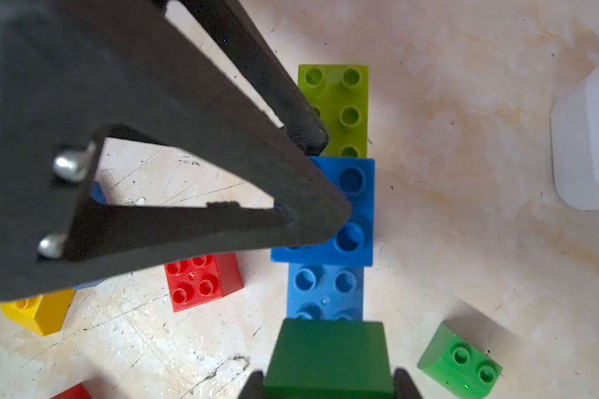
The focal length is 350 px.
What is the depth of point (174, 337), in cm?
24.4
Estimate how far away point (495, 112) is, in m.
0.243
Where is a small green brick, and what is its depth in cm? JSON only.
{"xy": [461, 368], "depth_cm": 19.8}
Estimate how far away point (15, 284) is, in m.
0.072
